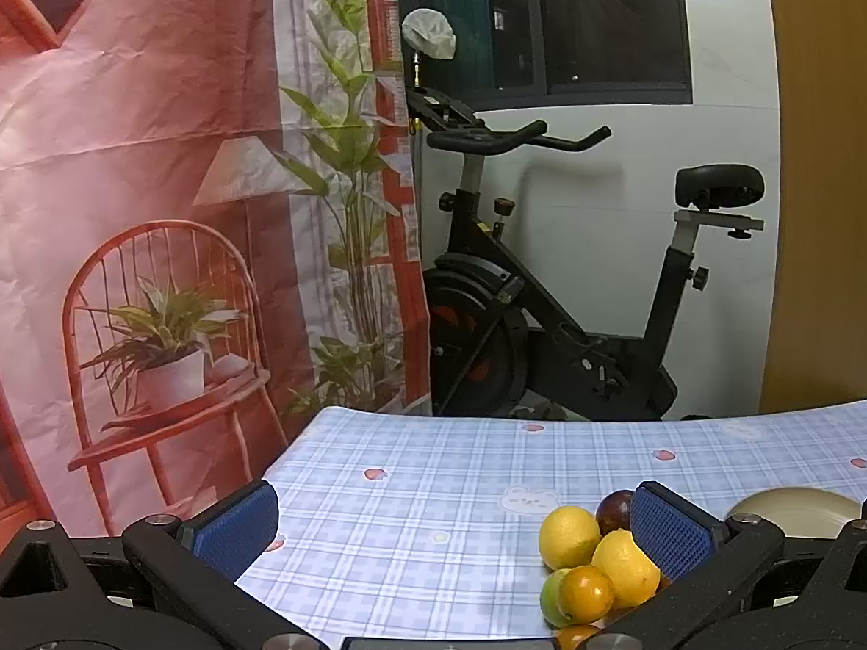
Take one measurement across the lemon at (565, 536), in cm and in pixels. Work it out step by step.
Physical size ≈ 5.3 cm
Edges: (538, 540), (600, 532)
Size in the image = sqrt((600 - 538)^2 + (540 - 532)^2) = 63 px
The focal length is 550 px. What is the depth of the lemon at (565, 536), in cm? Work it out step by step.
Depth = focal length * physical size / size in the image = 550 * 5.3 / 63 = 46.3 cm
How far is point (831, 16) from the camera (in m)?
0.521
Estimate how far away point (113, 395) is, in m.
0.785
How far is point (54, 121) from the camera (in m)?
0.610
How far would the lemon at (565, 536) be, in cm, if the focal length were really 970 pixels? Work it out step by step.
Depth = focal length * physical size / size in the image = 970 * 5.3 / 63 = 81.6 cm
